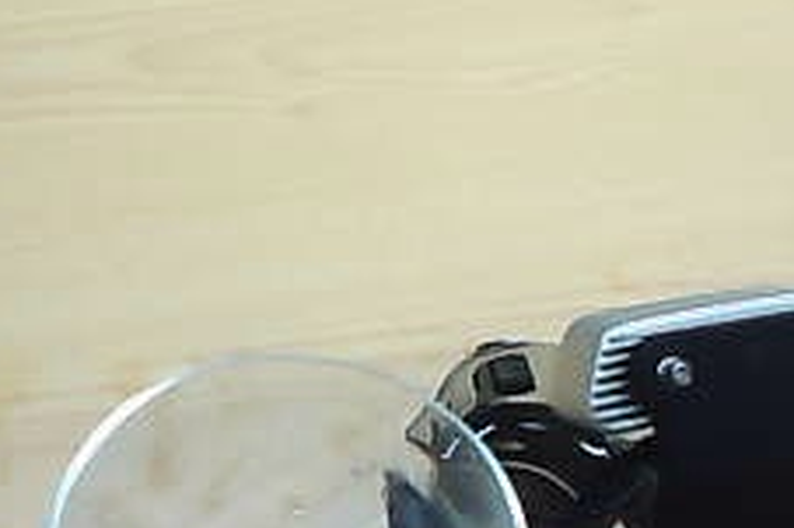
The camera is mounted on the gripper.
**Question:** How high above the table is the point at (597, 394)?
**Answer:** Its height is 5.2 inches.

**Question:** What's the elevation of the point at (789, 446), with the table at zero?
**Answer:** It's 4.8 inches up.

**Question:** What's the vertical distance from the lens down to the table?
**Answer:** The camera is at 14.8 inches.

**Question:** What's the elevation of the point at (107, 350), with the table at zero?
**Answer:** Its height is 0.0 inches.

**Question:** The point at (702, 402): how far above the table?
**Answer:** It's 5.2 inches up.

